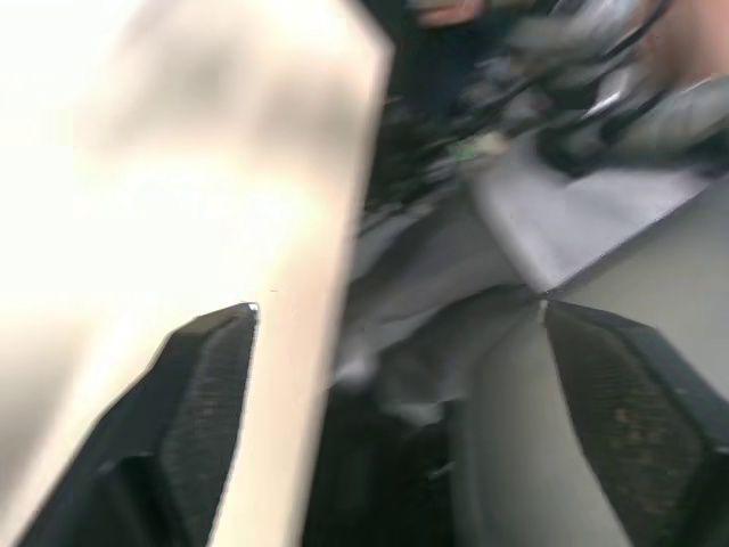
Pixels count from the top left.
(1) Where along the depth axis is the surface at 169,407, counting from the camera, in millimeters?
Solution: Roughly 62 mm from the viewpoint.
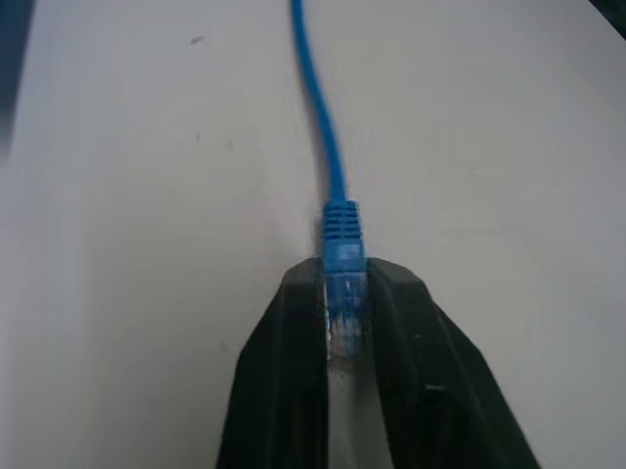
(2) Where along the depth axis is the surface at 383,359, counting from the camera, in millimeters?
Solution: Roughly 76 mm from the viewpoint.
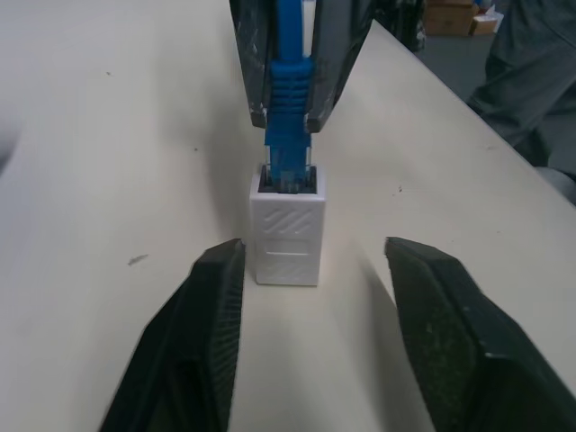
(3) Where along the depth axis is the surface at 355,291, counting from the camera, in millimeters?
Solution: Roughly 110 mm from the viewpoint.
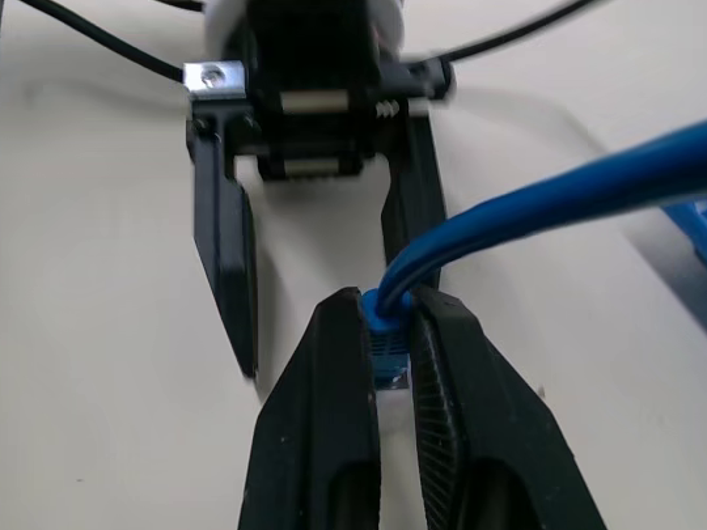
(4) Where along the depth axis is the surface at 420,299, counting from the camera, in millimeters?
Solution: Roughly 86 mm from the viewpoint.
